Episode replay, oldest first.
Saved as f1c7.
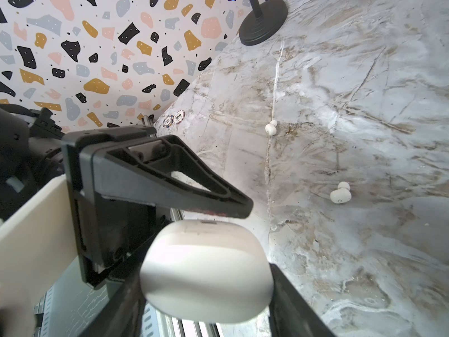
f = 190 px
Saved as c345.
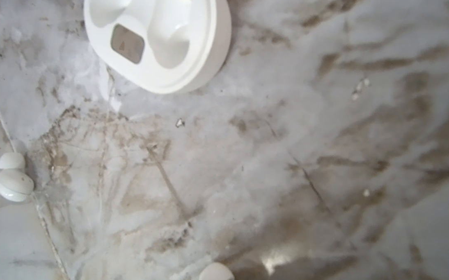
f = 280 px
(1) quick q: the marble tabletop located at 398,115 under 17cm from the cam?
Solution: yes
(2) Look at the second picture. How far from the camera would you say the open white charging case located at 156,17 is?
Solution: 9.0cm
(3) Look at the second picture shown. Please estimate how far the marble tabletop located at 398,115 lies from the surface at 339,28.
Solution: 2.8cm
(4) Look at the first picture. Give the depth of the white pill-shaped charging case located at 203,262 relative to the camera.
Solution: 8.1cm
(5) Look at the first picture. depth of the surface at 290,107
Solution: 34.0cm
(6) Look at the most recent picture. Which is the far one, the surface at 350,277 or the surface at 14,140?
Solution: the surface at 14,140
